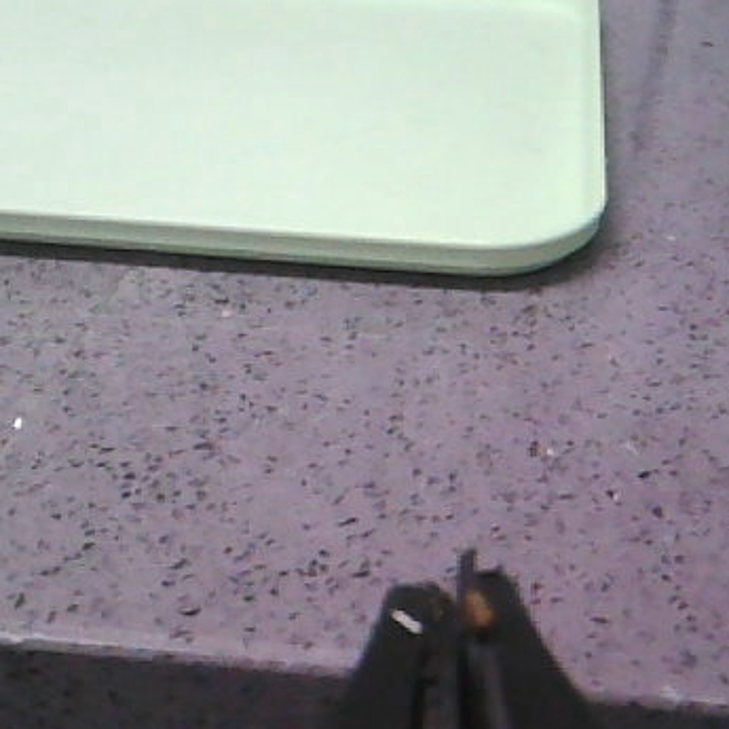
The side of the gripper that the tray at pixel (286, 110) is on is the left.
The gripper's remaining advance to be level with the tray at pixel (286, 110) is 11 inches.
